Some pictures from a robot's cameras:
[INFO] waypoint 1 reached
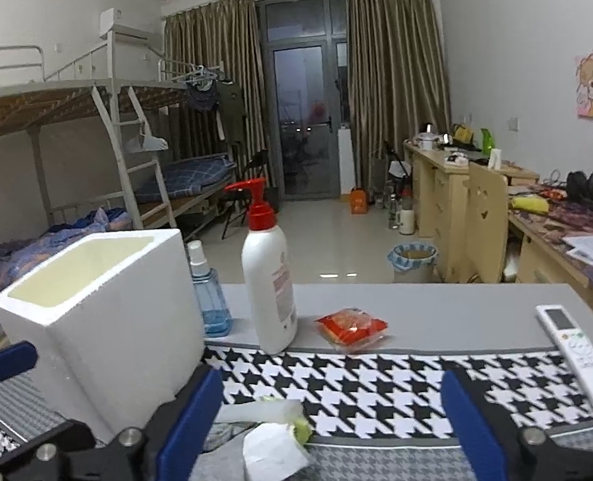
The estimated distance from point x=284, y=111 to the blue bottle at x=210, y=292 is 12.2 feet.
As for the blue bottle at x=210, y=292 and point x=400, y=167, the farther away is point x=400, y=167.
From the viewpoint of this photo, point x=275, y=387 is 1.0 feet away.
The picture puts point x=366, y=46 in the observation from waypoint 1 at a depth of 10.3 feet.
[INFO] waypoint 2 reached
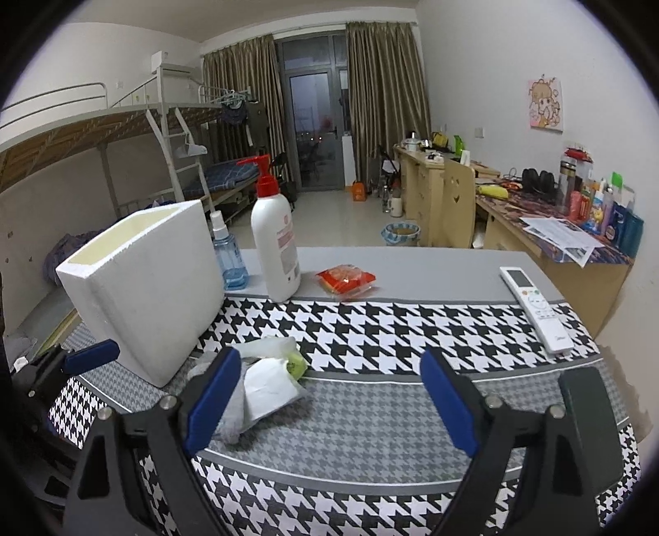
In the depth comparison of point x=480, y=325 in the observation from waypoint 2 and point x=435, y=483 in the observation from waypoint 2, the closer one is point x=435, y=483 in the observation from waypoint 2.
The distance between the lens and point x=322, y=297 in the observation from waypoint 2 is 1.2 feet.
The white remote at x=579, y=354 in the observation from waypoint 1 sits 0.8 feet from the camera.
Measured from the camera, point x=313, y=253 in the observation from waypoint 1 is 8.2 feet away.
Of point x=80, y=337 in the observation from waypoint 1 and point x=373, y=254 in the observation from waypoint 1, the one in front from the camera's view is point x=80, y=337 in the observation from waypoint 1.
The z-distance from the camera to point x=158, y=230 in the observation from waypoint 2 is 0.7 feet.
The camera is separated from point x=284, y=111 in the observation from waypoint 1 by 12.3 feet.
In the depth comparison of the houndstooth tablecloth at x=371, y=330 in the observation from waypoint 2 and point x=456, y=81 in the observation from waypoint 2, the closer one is the houndstooth tablecloth at x=371, y=330 in the observation from waypoint 2.
